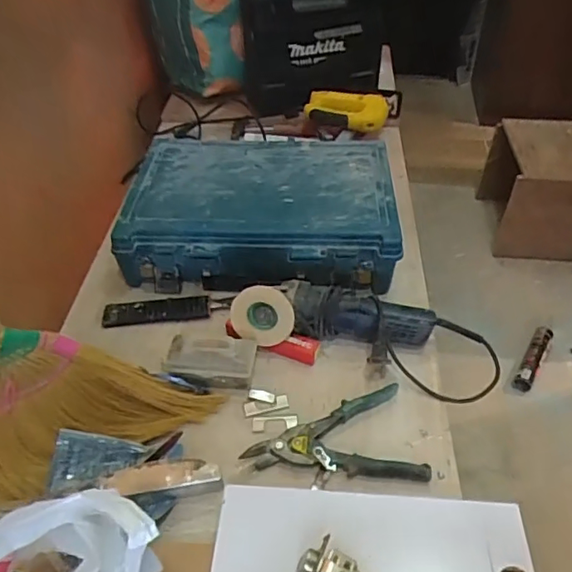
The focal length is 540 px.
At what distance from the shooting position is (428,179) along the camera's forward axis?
82.95 inches

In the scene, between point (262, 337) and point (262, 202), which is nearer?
point (262, 337)

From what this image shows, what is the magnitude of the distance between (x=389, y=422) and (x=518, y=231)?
3.891ft

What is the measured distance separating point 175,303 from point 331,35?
0.74m

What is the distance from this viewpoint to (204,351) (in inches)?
31.03

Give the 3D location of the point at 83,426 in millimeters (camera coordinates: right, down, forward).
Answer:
(-269, 187, 719)

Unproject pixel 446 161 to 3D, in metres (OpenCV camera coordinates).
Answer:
(0.660, -0.513, 2.234)

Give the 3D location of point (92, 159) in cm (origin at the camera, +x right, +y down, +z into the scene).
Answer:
(-45.5, -29.8, 127.4)

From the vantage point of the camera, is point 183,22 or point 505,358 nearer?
point 183,22

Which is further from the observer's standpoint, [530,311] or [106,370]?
[530,311]

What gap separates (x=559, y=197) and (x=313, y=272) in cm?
110.1

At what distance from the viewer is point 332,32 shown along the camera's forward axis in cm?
124.8

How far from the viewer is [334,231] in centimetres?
87.6

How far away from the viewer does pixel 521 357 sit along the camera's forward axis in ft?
4.80

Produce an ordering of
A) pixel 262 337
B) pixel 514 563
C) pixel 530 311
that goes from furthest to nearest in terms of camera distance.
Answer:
pixel 530 311 > pixel 262 337 > pixel 514 563

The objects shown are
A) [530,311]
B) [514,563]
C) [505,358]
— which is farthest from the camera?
[530,311]

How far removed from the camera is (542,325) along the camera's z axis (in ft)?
5.11

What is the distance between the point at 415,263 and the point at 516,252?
0.93 m

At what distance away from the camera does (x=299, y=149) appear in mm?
1062

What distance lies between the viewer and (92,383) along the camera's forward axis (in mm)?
711

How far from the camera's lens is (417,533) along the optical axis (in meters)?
0.60

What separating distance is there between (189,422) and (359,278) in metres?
0.36

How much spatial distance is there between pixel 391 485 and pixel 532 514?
0.72 metres
